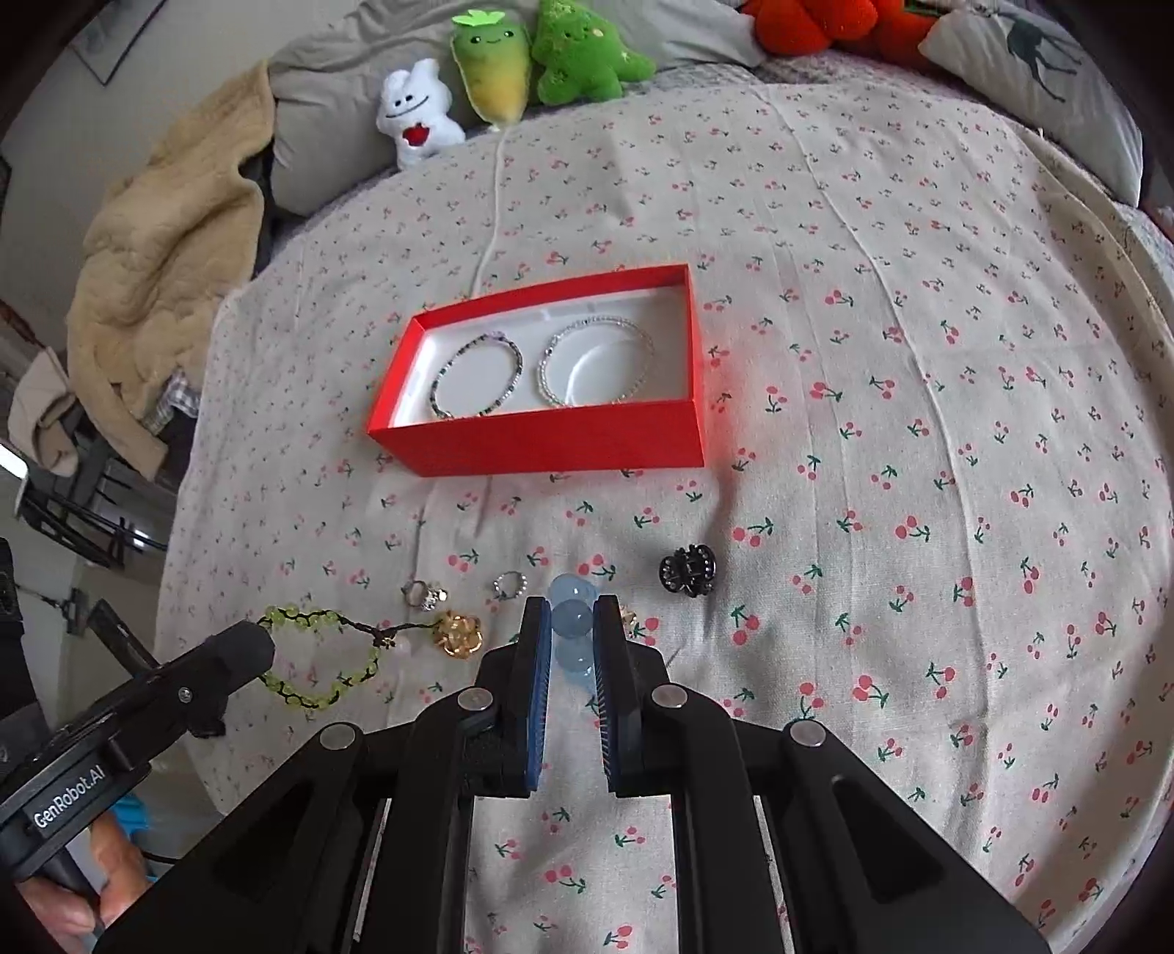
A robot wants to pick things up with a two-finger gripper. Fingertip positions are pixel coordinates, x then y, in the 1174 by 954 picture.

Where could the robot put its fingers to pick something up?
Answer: [[641, 594], [736, 547]]

